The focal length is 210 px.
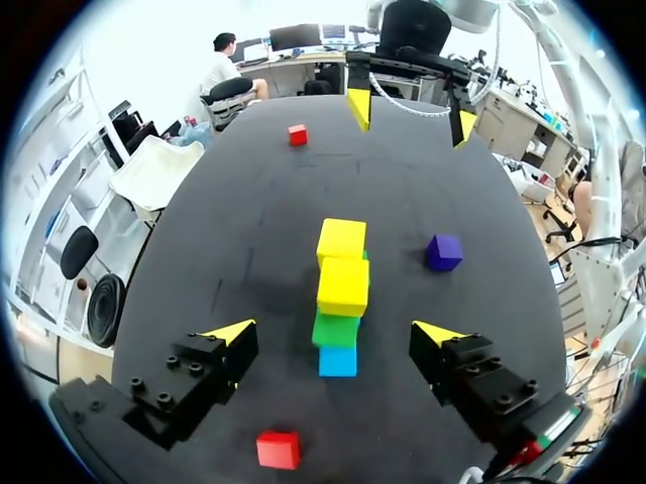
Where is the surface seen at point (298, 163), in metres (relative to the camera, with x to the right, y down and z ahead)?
(-0.059, -0.141, 0.339)

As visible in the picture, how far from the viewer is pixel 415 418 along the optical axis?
14.3cm

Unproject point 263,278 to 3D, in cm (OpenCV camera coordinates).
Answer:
(-7.8, 3.6, 22.9)

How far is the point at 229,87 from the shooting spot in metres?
1.023

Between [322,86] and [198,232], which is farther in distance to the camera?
[322,86]

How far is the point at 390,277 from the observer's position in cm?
22.6

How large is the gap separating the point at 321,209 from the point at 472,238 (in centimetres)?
21.5

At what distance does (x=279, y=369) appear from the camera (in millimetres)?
177

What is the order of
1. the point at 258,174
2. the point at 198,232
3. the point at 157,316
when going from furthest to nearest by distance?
the point at 258,174 > the point at 198,232 > the point at 157,316

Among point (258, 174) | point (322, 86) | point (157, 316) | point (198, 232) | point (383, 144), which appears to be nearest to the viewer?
point (157, 316)

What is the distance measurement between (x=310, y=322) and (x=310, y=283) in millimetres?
42

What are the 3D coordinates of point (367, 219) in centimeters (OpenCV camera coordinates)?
(4.5, -3.5, 27.0)

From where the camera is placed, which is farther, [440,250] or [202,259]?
[202,259]

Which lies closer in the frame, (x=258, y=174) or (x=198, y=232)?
(x=198, y=232)

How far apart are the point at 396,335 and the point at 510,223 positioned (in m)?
0.275

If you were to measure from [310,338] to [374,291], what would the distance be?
82 mm

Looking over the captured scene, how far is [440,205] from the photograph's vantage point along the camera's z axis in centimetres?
28.2

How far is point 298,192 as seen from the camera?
0.301 metres

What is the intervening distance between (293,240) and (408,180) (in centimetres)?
20.0

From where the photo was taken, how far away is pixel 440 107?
513mm

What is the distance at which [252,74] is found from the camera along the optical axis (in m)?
1.686

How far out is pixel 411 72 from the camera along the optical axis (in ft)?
0.519

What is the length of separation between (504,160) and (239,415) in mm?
2171
